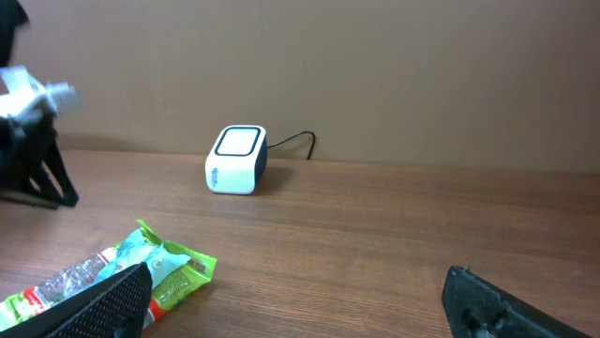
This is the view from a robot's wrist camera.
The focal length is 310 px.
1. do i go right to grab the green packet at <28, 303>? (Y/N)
N
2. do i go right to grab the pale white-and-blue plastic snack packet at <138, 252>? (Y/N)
N
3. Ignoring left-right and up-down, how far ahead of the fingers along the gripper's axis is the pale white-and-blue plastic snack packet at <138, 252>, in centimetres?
16.8 cm
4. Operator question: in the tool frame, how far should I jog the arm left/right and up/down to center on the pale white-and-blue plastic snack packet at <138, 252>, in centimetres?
16.1 cm to the left and 13.2 cm down
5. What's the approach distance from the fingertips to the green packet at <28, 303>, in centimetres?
12.8 cm
